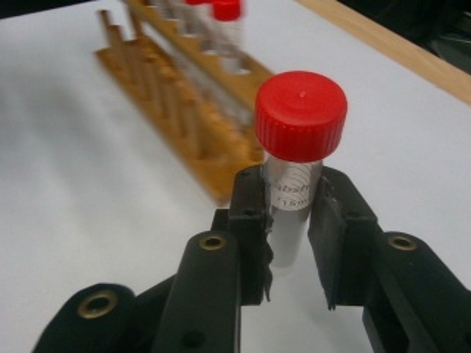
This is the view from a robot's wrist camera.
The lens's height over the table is 218 mm.
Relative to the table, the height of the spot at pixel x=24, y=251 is 0 mm.
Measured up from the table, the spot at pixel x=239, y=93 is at 85 mm.
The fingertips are 126 mm off the table.
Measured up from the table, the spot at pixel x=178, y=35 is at 86 mm.
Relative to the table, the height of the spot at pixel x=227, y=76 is 85 mm.
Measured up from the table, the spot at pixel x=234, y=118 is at 38 mm.
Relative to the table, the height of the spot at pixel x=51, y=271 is 0 mm.
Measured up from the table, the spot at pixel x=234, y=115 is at 41 mm.
